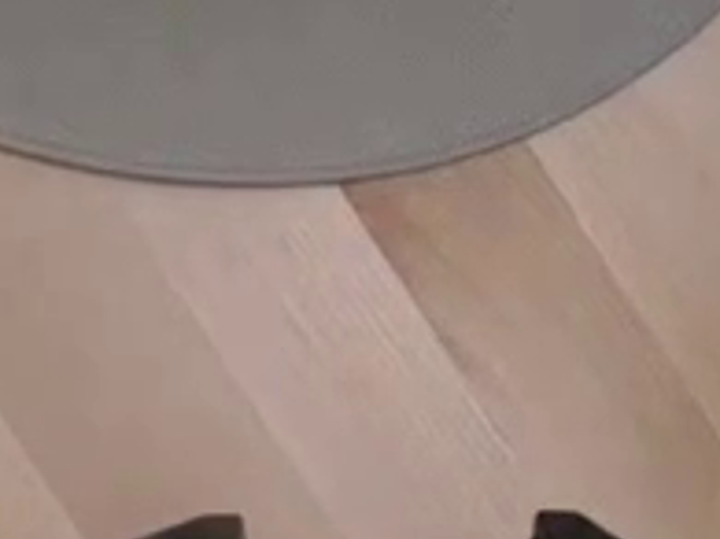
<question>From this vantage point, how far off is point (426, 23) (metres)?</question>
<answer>0.294m.</answer>
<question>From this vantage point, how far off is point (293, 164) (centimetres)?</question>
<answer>27.6cm.</answer>
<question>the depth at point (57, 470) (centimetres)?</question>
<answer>24.8cm.</answer>
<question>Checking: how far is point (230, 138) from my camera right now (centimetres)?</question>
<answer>27.3cm.</answer>
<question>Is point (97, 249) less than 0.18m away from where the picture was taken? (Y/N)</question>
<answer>N.</answer>
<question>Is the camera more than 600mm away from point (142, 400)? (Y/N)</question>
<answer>N.</answer>
